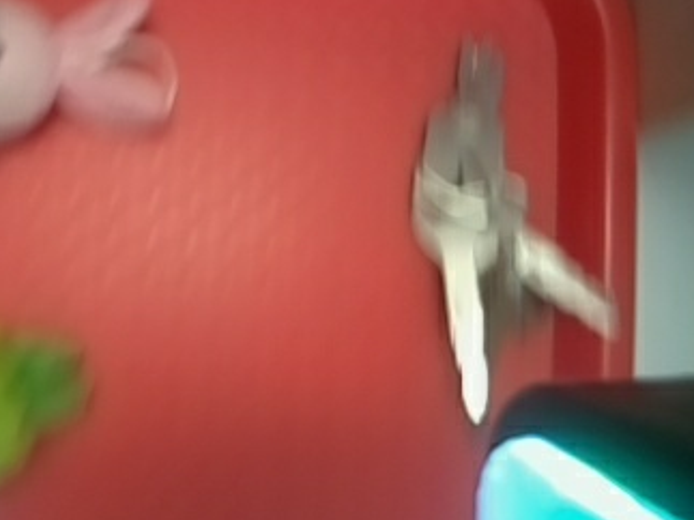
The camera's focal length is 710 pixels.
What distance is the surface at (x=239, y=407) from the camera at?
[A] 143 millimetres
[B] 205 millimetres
B
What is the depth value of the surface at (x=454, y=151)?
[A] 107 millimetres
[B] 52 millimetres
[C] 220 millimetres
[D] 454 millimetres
C
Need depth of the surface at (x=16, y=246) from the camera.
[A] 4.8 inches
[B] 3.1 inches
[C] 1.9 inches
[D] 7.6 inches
D
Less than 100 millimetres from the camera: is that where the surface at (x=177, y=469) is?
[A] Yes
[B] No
B
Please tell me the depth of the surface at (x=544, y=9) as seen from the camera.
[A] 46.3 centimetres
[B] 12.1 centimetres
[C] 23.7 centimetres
C
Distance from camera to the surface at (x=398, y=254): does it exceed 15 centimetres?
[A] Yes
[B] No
A
